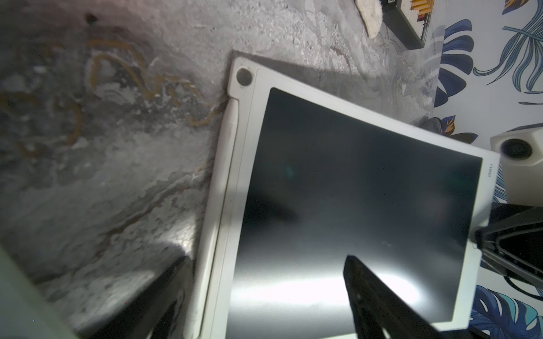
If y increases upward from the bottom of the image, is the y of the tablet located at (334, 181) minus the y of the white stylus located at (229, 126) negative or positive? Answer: negative
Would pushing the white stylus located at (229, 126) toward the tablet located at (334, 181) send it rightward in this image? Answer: yes
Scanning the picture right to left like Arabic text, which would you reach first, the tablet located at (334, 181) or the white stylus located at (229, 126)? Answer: the tablet
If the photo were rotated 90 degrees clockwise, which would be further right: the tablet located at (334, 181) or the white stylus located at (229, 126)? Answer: the white stylus
